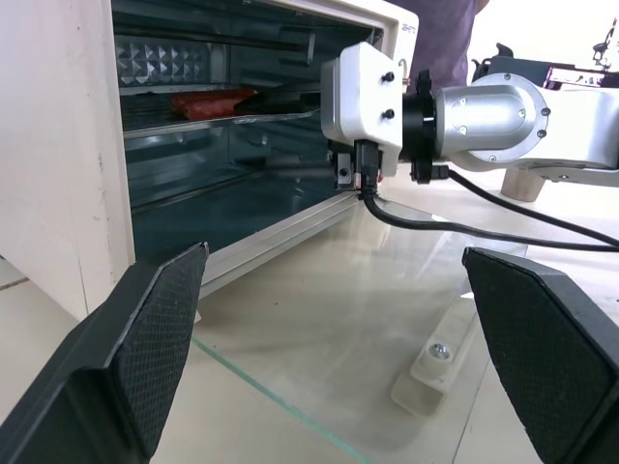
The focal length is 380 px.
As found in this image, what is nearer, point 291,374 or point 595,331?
point 595,331

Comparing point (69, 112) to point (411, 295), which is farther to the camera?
point (411, 295)

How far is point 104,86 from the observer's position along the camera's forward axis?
0.438 ft

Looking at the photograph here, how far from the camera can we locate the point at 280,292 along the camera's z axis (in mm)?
281

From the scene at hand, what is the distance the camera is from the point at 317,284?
0.967 ft

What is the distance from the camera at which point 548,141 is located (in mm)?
236

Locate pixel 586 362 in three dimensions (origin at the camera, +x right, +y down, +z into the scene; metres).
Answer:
(0.044, 0.021, 0.060)

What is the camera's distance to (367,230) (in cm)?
38.0

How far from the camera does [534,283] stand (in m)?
0.074

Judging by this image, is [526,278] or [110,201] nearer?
[526,278]

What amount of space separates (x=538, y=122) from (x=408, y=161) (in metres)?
0.081

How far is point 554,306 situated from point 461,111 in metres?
0.190

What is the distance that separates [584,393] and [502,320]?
24 mm

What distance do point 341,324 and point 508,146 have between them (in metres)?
0.156

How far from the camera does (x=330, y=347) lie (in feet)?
0.784

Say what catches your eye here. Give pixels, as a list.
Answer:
- silver sausage tray (155, 128)

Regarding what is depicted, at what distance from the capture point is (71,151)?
5.93 inches

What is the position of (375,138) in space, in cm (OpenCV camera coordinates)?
(3.6, -5.2, 20.8)
